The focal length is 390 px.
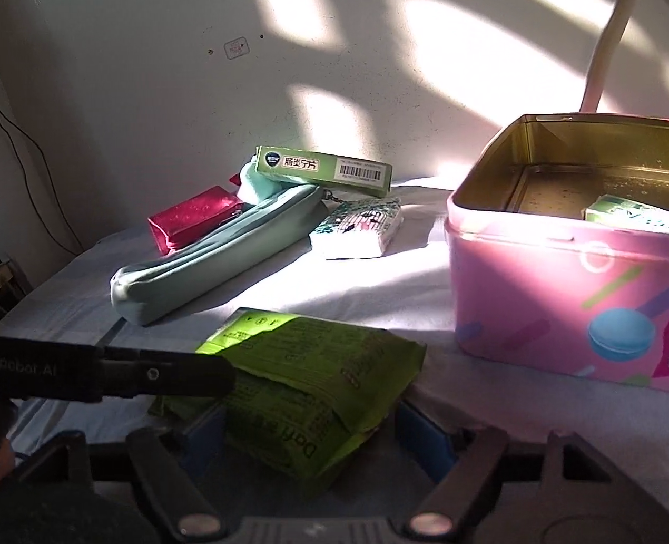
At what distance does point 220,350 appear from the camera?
181mm

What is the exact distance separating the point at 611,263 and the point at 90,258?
685 millimetres

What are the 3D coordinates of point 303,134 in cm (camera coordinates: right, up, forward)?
(-3.8, 17.7, 47.9)

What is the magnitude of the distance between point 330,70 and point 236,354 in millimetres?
380

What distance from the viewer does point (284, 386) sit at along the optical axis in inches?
5.33

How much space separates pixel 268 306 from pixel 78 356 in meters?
0.174

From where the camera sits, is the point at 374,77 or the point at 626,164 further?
the point at 374,77

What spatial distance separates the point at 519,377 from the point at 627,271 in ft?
0.227

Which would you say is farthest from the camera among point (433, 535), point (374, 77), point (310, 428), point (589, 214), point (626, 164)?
point (374, 77)

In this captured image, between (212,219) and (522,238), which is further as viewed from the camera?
(212,219)

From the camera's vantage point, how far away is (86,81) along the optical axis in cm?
51.4

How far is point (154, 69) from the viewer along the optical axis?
1.567 ft

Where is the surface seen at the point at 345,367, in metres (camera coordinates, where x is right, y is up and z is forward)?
(0.004, -0.034, 0.139)

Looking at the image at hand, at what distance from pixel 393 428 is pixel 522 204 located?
9.92 inches

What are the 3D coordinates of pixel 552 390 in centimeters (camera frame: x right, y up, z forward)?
(9.4, -4.8, 14.3)

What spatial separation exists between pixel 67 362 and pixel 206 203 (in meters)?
0.359

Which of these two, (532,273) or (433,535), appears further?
(532,273)

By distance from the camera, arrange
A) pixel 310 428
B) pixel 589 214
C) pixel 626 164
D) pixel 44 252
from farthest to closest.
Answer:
pixel 44 252
pixel 626 164
pixel 589 214
pixel 310 428

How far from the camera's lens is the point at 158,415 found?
0.644ft

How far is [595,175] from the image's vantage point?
0.334 m

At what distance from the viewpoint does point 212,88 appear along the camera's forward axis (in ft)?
1.558

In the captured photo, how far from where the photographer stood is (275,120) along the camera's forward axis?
47.9 cm

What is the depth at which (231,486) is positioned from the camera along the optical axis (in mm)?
146
